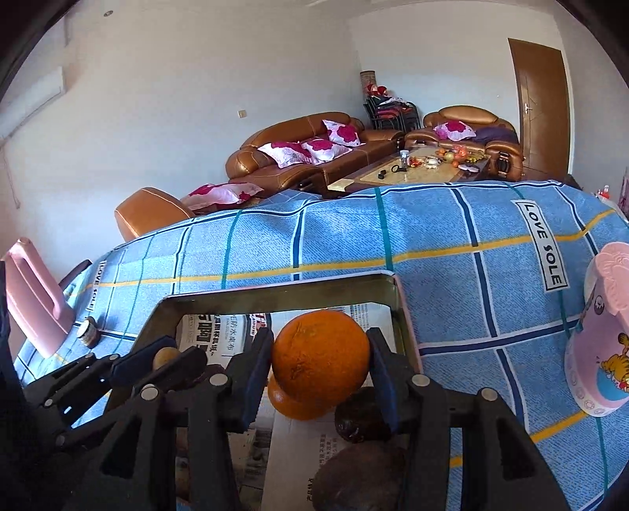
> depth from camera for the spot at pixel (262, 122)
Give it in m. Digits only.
2.336
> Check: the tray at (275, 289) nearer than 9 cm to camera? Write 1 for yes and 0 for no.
0
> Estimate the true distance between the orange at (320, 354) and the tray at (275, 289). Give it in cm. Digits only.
9.0
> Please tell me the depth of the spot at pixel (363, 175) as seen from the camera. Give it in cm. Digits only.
142.8
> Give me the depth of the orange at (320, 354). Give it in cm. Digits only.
9.4
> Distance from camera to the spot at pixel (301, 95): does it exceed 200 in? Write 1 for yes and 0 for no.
0
